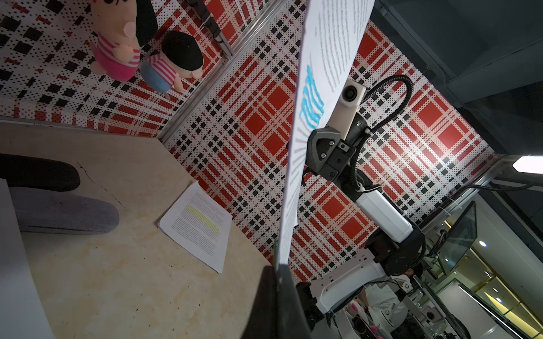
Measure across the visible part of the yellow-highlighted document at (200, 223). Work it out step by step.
Actual size: about 21.4 cm
Edges: (175, 202), (226, 245)
Apparent size = sqrt((226 - 175)^2 + (245 - 202)^2) = 67 px
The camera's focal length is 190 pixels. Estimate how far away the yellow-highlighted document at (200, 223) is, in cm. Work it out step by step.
Depth = focal length * actual size / apparent size = 190 * 21.4 / 67 = 60.7 cm
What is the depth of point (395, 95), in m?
0.749
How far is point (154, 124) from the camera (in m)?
0.782
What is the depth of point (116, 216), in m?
0.390
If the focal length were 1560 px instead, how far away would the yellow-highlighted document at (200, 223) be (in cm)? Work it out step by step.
Depth = focal length * actual size / apparent size = 1560 * 21.4 / 67 = 498.3 cm
